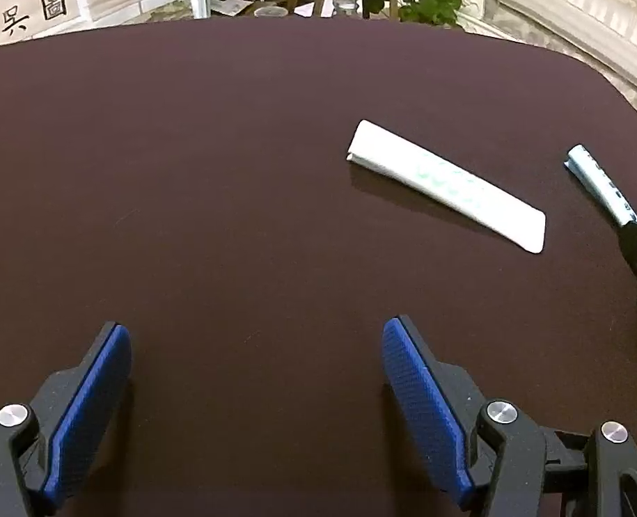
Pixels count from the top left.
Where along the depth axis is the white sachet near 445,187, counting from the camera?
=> 17.1 centimeters.
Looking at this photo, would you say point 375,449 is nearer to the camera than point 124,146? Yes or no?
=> Yes.
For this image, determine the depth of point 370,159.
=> 17.4 centimeters.
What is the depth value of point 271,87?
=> 21.5 centimeters.
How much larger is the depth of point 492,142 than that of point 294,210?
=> 4.3 centimeters.
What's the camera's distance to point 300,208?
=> 16.7 centimeters.
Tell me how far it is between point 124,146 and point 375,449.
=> 16.3 centimeters.
